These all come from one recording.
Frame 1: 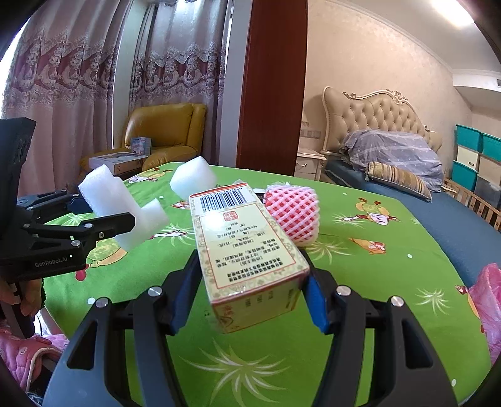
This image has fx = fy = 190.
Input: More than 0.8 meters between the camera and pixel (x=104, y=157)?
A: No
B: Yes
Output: B
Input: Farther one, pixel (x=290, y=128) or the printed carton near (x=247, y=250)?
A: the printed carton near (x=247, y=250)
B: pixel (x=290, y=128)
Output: B
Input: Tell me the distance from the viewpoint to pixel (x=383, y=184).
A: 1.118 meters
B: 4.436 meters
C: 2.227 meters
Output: A
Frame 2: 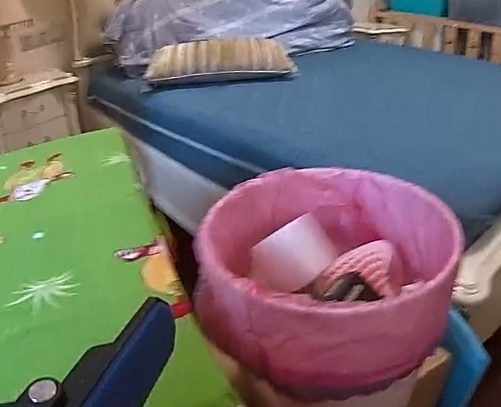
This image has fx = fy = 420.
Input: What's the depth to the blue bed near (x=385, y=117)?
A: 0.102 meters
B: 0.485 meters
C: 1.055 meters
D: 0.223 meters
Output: C
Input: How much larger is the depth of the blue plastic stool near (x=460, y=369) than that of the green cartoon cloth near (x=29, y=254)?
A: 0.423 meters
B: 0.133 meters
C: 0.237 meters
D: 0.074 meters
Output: D
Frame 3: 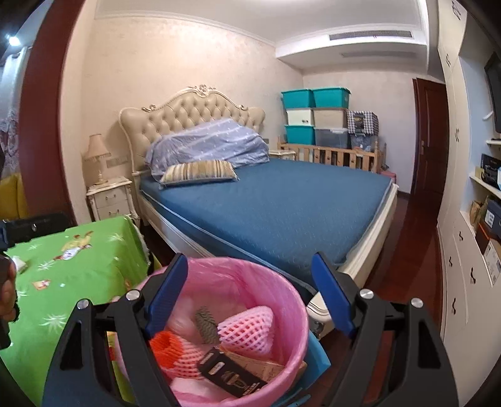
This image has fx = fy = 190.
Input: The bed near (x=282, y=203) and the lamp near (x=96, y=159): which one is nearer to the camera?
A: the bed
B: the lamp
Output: A
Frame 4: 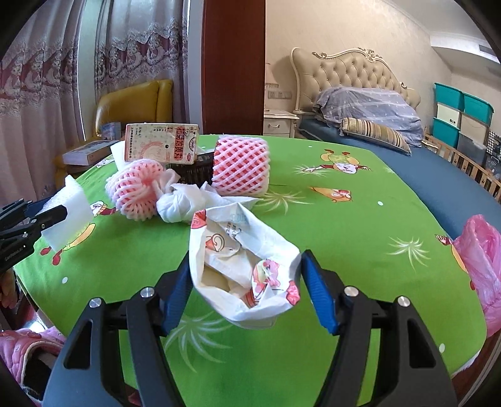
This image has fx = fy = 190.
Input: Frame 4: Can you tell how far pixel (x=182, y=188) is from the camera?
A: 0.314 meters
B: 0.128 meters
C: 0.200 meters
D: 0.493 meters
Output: C
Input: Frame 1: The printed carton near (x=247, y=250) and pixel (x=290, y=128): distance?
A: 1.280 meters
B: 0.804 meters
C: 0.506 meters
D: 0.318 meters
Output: B
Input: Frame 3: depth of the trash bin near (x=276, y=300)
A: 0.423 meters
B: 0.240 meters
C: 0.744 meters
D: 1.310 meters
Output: B
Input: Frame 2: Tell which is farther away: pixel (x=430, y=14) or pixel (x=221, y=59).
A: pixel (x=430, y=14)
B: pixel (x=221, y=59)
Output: A
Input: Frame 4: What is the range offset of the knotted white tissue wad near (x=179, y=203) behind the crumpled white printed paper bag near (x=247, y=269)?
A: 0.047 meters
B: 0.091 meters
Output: B
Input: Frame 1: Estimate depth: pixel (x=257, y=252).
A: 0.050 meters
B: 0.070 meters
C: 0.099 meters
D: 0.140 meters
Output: C
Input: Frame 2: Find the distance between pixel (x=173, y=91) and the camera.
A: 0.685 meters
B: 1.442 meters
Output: B
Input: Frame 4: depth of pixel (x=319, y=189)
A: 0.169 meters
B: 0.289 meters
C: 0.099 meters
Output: B
